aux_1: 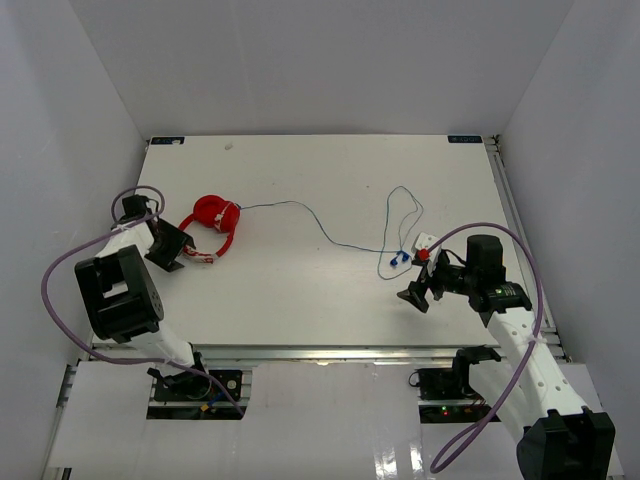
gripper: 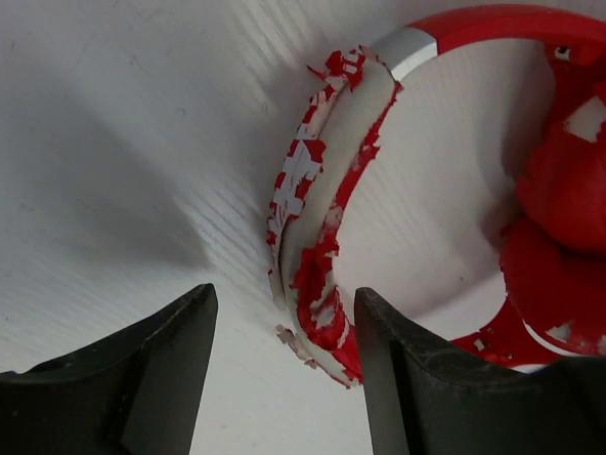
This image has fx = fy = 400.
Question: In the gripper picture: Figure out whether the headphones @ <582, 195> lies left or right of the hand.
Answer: Relative to the gripper, the headphones @ <582, 195> is on the right.

